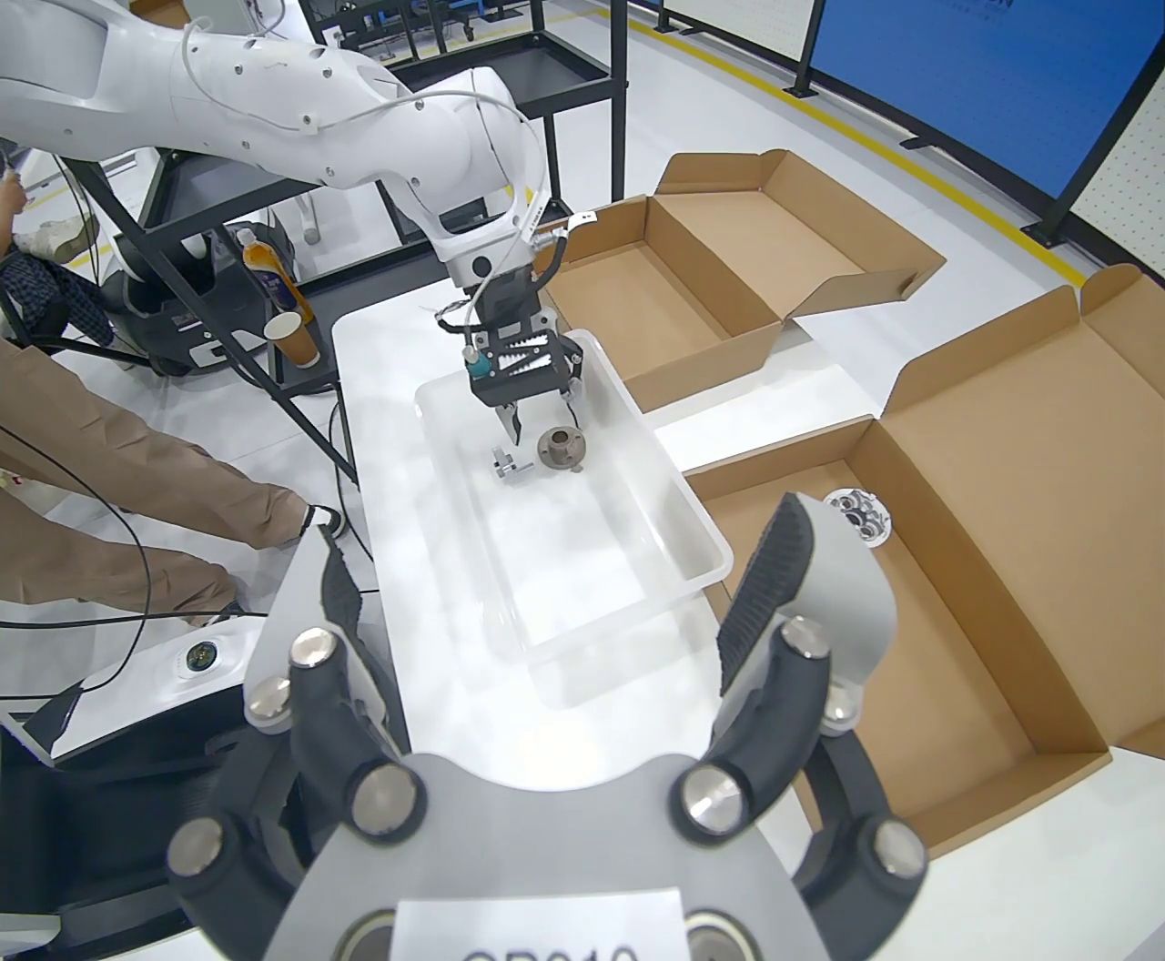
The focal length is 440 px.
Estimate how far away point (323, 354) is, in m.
0.89
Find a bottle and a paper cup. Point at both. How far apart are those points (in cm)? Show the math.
Bottle: pixel (260, 258), depth ≈ 87.0 cm
Paper cup: pixel (285, 331), depth ≈ 81.6 cm
Difference in the image plane ≈ 19.8 cm
Depth difference = 87.0 − 81.6 = 5.4 cm
Straight-line distance = √(difference in the image plane² + depth difference²) = √(19.8² + 5.4²) = 20.5 cm
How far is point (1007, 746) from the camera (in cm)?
32.6
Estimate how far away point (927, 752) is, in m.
0.33
